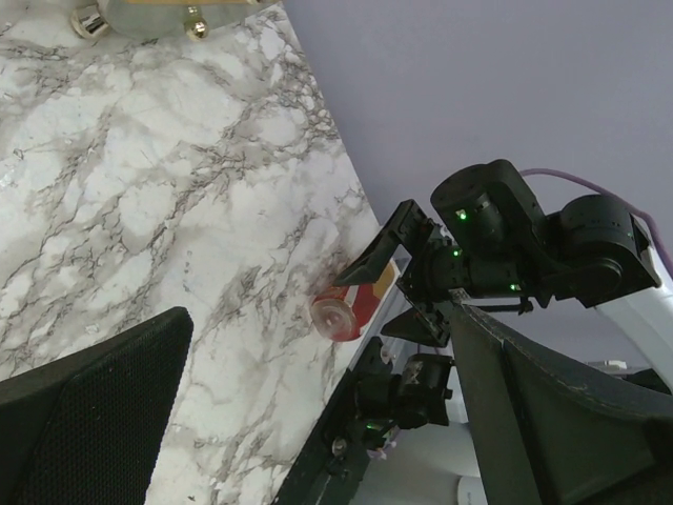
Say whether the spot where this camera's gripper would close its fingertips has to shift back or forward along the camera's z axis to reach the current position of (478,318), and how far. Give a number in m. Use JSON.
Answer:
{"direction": "back", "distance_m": 0.022}

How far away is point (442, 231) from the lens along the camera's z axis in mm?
496

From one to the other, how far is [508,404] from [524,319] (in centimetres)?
81.9

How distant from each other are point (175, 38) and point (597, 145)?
0.576m

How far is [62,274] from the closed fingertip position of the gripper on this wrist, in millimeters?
298

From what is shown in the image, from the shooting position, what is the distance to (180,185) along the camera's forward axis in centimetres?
46.8

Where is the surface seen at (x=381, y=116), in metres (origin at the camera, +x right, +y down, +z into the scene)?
(0.073, -0.221, 0.743)

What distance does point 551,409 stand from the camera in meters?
0.082

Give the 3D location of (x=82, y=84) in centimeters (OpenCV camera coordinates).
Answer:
(-22.2, -14.6, 39.9)

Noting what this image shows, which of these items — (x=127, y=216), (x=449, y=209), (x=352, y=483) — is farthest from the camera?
(x=352, y=483)

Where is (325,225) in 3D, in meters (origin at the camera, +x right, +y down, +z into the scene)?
(-0.016, -0.039, 0.668)

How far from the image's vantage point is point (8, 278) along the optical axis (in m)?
0.329

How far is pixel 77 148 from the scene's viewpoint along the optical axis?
386mm

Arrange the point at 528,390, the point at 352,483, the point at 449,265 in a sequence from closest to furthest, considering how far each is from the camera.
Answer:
the point at 528,390, the point at 449,265, the point at 352,483

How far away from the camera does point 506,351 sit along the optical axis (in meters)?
0.103

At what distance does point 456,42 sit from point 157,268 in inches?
20.06

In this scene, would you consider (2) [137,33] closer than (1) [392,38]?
Yes

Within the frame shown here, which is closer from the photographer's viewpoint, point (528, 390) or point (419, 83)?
point (528, 390)

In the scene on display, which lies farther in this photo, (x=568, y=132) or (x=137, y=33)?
(x=568, y=132)

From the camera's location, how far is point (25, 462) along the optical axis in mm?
71

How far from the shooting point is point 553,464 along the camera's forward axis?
0.081 metres

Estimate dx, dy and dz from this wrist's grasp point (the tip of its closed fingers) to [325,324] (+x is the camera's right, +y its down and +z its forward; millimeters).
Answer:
(-9, 75, 456)

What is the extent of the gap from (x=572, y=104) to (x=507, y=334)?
2.074 ft

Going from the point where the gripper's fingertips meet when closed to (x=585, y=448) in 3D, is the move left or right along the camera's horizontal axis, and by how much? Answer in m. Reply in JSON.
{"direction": "right", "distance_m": 0.045}

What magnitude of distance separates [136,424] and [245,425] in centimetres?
40.6

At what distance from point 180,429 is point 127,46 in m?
0.370

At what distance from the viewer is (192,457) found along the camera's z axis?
427 millimetres
